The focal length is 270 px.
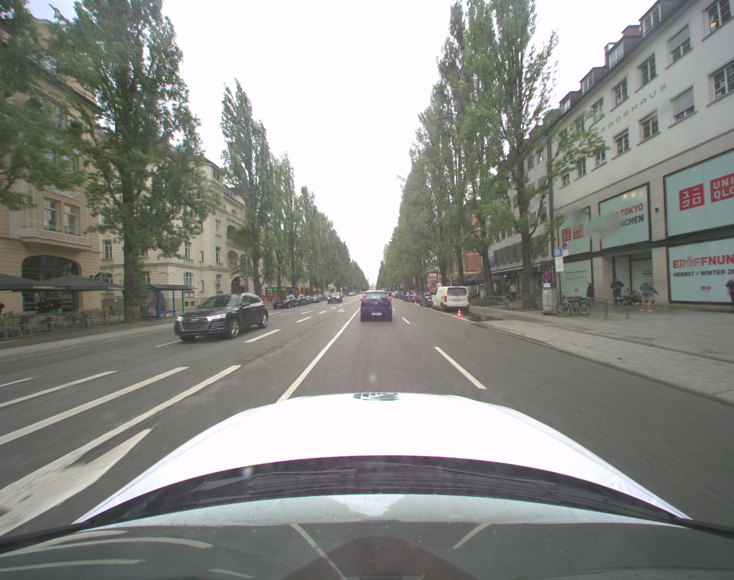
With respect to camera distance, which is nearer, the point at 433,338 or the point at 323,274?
the point at 433,338

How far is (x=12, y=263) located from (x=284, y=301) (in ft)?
64.9

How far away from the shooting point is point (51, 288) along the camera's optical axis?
13.3 metres

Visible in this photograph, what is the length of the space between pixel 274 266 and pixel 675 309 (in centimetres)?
3888

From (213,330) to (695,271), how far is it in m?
23.5

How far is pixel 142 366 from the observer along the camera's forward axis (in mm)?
6213

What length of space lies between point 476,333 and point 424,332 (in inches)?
69.7

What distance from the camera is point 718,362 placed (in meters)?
5.20

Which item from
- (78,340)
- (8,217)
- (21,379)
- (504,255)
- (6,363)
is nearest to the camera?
(21,379)

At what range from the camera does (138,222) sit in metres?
19.4

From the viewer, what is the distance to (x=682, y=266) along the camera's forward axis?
50.4 ft

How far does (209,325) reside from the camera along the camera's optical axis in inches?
379

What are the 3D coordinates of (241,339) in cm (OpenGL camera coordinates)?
(-456, -176, -955)

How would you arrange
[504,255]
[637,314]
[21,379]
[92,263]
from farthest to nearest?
[504,255] > [92,263] > [637,314] > [21,379]

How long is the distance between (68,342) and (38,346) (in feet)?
2.40

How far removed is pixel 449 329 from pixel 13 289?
61.0ft

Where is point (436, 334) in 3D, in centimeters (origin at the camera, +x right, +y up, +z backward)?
(221, -157, -944)

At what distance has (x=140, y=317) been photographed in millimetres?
18541

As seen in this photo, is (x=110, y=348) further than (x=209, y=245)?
No

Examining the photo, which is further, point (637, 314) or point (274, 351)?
point (637, 314)

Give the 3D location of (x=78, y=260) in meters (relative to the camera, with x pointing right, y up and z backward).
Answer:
(-23.41, 2.19, -21.86)

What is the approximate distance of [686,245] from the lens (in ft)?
49.7

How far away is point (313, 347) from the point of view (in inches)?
298
